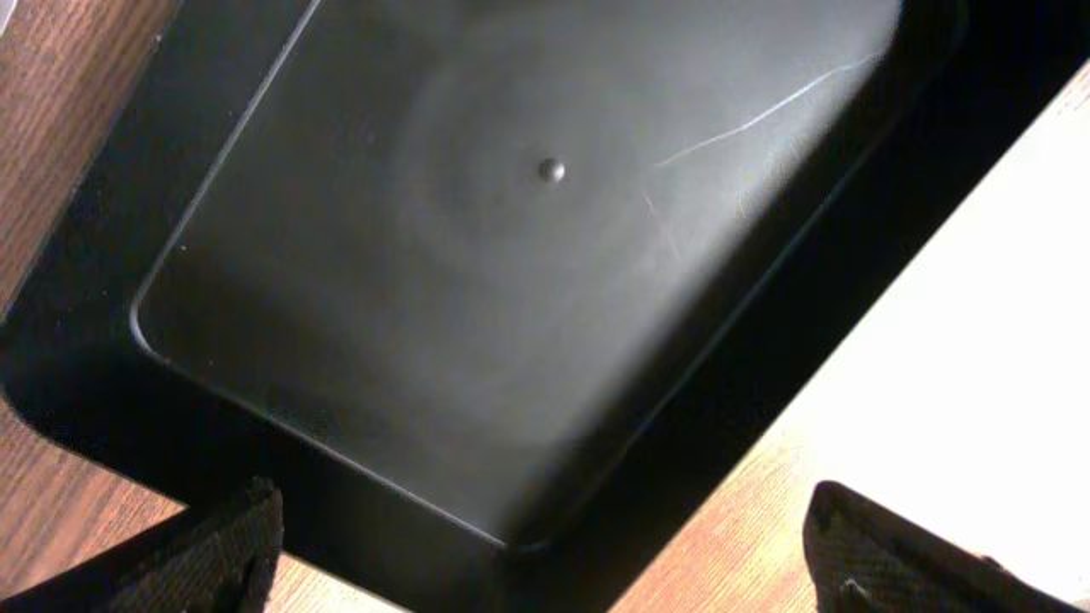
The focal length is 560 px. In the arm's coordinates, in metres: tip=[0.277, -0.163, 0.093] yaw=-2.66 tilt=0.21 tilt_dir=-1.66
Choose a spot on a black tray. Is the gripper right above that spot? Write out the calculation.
Black tray: pixel (474, 247)
Spot straight below the gripper: (508, 333)
Offset right in the picture ≈ -0.012 m
Offset up in the picture ≈ 0.030 m
Picture right, in the arm's axes = (cos(yaw), sin(yaw)) = (cos(-2.66), sin(-2.66)) = (-0.886, -0.463)
Picture up, in the arm's axes = (-sin(yaw), cos(yaw)) = (0.463, -0.886)
Move = offset right × picture right + offset up × picture up = -0.012 × (-0.886, -0.463) + 0.030 × (0.463, -0.886) = (0.025, -0.021) m
Goal = tip + move = (0.277, -0.163) + (0.025, -0.021) = (0.302, -0.184) m
Length of the move = √(0.025² + (-0.021)²) = 0.033 m
Lined up (within 0.02 m)? 0.033 ≥ 0.02, so no
